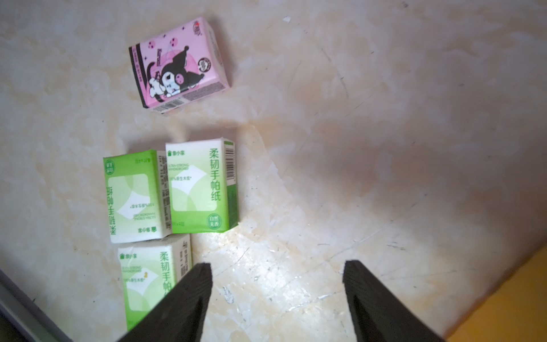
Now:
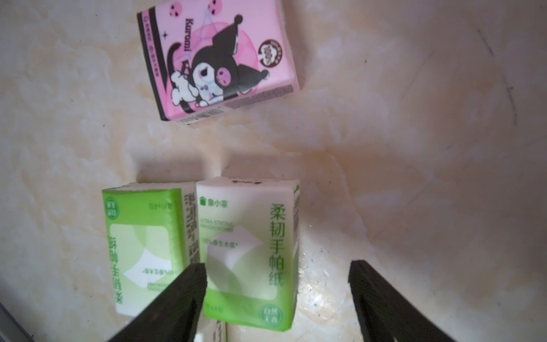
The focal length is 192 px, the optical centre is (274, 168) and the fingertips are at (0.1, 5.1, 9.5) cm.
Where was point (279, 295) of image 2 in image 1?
[218, 207]
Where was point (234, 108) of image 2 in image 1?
[190, 100]
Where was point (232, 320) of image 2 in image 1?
[190, 230]
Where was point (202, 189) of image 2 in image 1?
[169, 146]
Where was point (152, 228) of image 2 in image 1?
[137, 175]
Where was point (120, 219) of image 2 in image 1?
[115, 173]
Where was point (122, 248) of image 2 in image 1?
[116, 193]
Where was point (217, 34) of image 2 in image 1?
[175, 56]
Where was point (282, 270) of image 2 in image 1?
[219, 189]
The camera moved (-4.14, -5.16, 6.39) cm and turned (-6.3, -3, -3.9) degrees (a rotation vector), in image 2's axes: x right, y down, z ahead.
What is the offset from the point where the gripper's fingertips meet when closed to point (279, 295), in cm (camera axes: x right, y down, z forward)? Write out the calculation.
In image 1: (218, 207)
Lens distortion: small
With the camera's turn undone = (218, 207) rotated by (6.3, 3, 3.9) degrees = (228, 182)
Shift in y = 182 - 295 = -113 px
Pixels from centre = 182 - 168 = 14 px
Depth = (focal length * move down - pixels from centre * move ahead) / shift = (192 * (-5.16) - 14 * 6.39) / (-113) = (-990.72 - 89.46) / (-113) = -1080.18 / (-113) = 9.6 cm
Right of the camera ~ 0.2 cm
Down from the camera ~ 5.9 cm
Offset = (right, down, depth) - fingertips = (0.2, 5.9, 9.6) - (0.1, 5.1, 9.5) = (0.1, 0.8, 0.1) cm
Between the fingers? yes
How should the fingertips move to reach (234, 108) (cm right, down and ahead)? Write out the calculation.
In image 1: (190, 100)
Lens distortion: small, but non-square pixels can throw off triangulation
Estimated depth ~ 11.3 cm
Right of the camera ~ -2.3 cm
Down from the camera ~ -3.3 cm
Offset = (right, down, depth) - fingertips = (-2.3, -3.3, 11.3) - (0.1, 5.1, 9.5) = (-2.4, -8.4, 1.8) cm
Between the fingers? no
